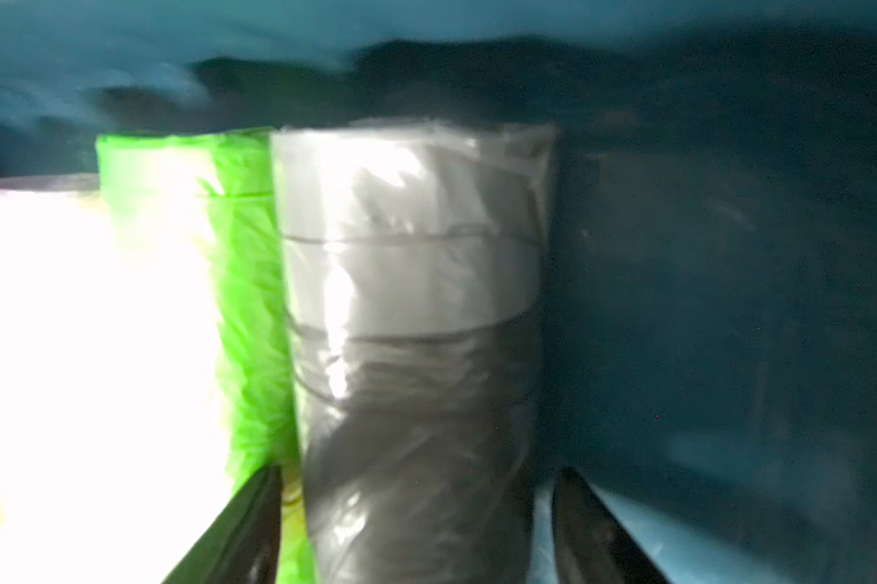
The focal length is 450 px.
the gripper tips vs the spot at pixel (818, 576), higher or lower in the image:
higher
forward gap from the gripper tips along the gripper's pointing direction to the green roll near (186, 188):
0.01 m
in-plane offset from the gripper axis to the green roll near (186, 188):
0.04 m to the left and 0.06 m up
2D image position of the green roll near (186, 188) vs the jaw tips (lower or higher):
higher
